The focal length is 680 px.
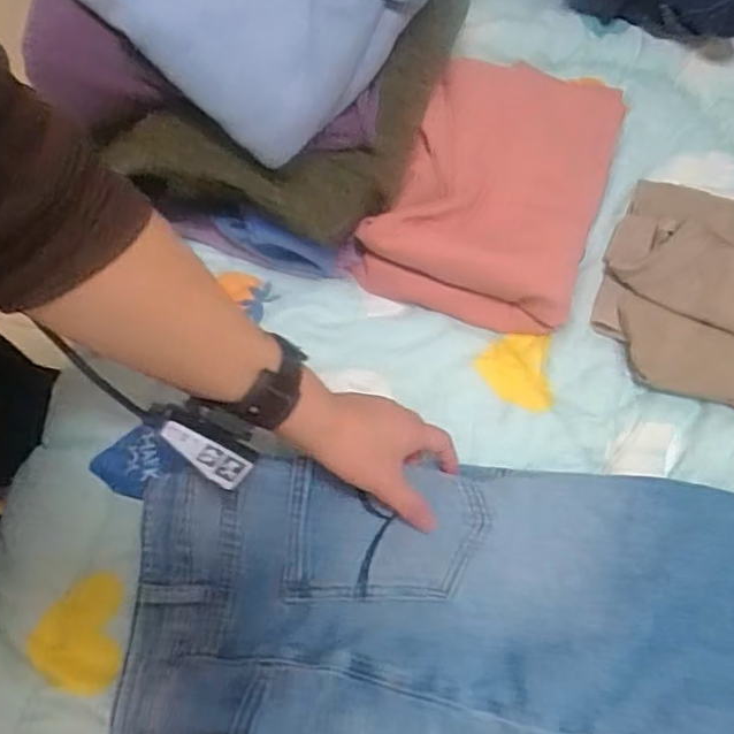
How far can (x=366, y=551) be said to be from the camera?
1.846 ft

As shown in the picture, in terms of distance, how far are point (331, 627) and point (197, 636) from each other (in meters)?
0.103

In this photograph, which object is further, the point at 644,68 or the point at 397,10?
the point at 644,68

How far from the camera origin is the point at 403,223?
60.6 cm

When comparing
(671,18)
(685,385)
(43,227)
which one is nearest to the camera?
(43,227)

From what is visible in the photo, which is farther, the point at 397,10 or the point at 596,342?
the point at 596,342

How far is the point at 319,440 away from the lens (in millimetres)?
466

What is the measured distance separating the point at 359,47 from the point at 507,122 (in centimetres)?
18.4

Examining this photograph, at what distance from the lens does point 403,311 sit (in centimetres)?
64.8

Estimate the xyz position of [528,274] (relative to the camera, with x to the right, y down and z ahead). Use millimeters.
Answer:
(146, -84, 602)

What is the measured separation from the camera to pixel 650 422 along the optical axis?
1.920ft

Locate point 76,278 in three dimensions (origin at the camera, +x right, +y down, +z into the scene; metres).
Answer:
(-0.135, -0.042, 0.328)

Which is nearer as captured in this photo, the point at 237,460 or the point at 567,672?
the point at 237,460

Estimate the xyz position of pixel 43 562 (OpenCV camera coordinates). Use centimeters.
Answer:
(-26.5, 15.9, 59.8)

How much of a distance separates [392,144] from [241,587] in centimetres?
37.6

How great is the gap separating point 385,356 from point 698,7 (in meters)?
0.455

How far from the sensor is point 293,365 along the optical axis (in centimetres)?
42.8

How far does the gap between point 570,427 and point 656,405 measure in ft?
0.255

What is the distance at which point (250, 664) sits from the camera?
0.539m

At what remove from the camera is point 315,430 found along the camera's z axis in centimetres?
46.2

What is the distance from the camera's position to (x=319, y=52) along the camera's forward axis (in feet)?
1.524

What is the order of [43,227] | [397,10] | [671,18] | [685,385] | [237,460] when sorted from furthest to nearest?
[671,18] → [685,385] → [397,10] → [237,460] → [43,227]

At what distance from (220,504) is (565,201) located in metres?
0.404
